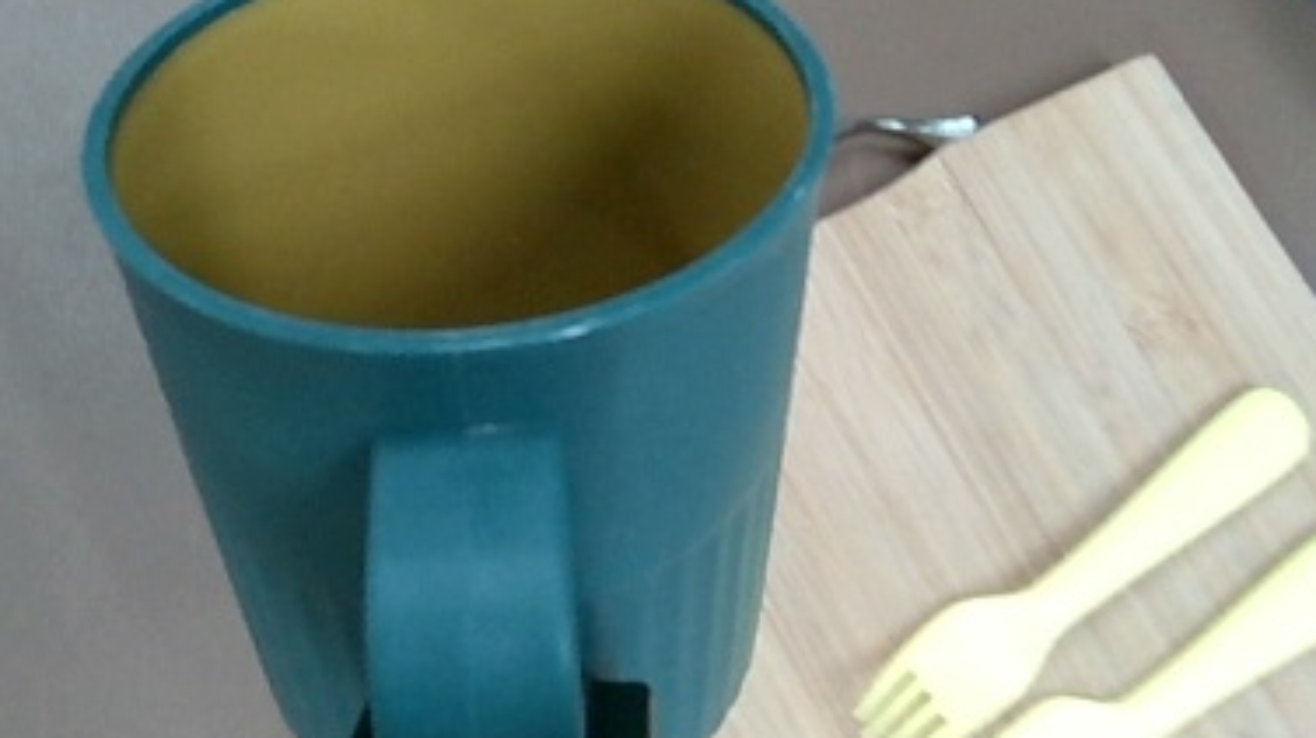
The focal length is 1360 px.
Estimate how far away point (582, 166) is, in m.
0.192
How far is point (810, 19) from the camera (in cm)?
40.8
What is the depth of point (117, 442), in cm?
32.7
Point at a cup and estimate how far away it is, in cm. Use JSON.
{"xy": [453, 201], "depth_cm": 19.9}
